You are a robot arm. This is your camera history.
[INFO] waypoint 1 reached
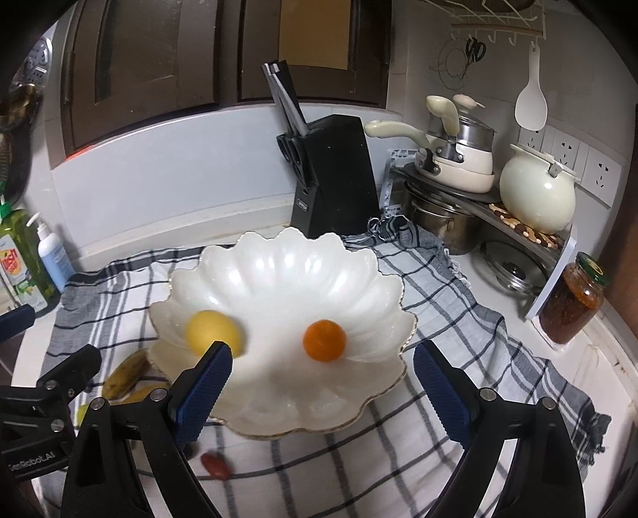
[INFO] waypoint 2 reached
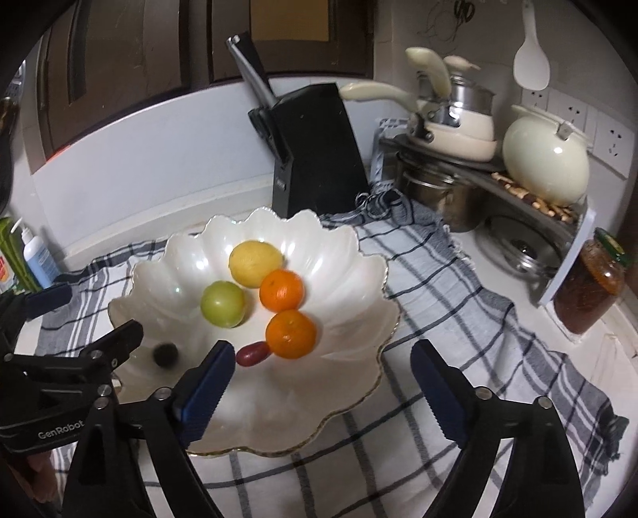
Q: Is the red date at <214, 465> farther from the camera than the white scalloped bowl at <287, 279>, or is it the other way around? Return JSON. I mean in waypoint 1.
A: {"value": "white scalloped bowl"}
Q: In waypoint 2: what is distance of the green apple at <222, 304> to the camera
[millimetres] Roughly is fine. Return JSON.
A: {"value_mm": 229}
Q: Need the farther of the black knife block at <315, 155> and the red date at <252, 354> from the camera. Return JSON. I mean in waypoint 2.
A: {"value": "black knife block"}
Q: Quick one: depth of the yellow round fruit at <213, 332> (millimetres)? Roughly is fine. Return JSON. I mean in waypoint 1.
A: {"value_mm": 225}
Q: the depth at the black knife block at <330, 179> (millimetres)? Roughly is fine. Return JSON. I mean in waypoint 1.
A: {"value_mm": 381}
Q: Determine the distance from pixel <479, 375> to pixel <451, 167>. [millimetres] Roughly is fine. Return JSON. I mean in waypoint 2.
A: {"value_mm": 292}
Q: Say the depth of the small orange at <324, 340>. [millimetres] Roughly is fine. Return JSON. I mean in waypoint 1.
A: {"value_mm": 247}
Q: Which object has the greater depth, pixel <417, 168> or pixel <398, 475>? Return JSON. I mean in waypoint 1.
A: {"value": "pixel <417, 168>"}
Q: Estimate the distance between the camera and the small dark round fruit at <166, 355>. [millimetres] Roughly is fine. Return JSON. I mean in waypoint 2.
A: {"value_mm": 208}
